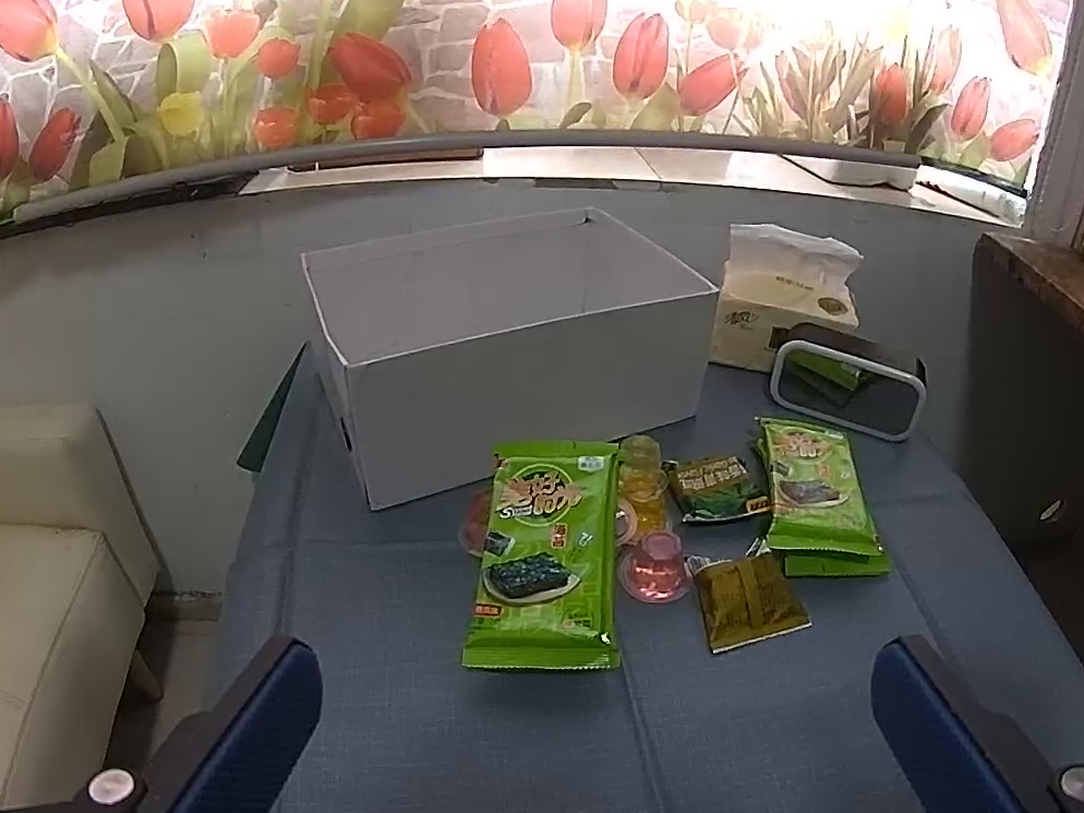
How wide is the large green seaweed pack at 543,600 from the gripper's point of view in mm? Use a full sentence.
The span of the large green seaweed pack at 543,600 from edge to edge is 74mm.
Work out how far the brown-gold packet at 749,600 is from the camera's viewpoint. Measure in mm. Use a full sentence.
The picture puts the brown-gold packet at 749,600 at a depth of 402mm.
